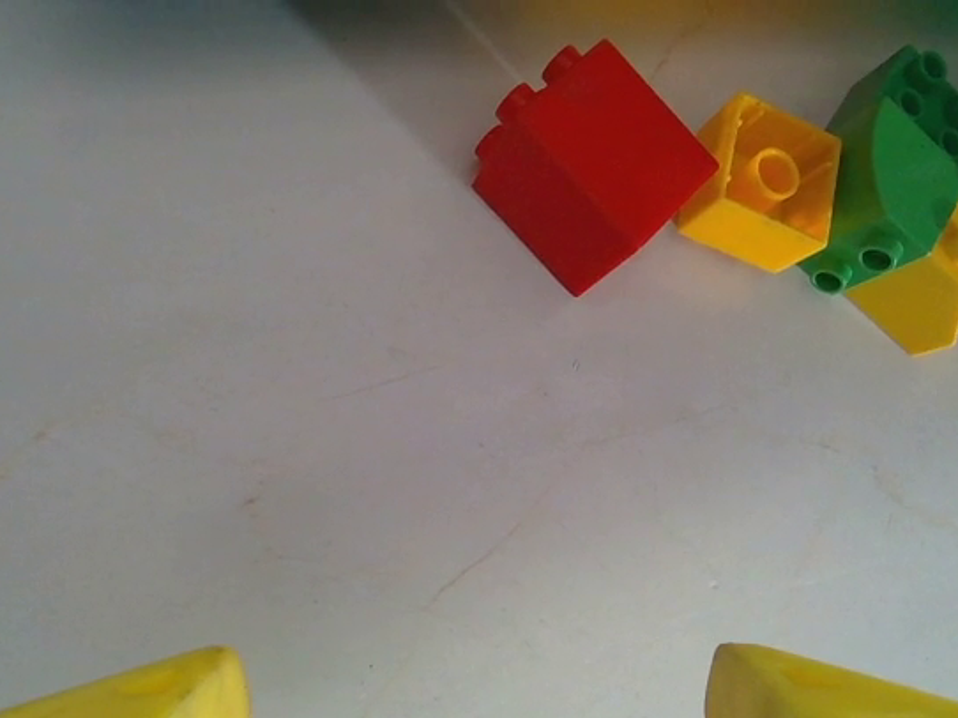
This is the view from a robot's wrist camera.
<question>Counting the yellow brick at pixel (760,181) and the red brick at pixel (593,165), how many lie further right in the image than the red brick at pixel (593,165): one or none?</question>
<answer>One</answer>
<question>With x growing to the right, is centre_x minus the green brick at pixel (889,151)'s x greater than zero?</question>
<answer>No</answer>
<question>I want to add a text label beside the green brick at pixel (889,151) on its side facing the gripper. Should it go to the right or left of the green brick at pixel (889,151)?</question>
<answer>Left</answer>
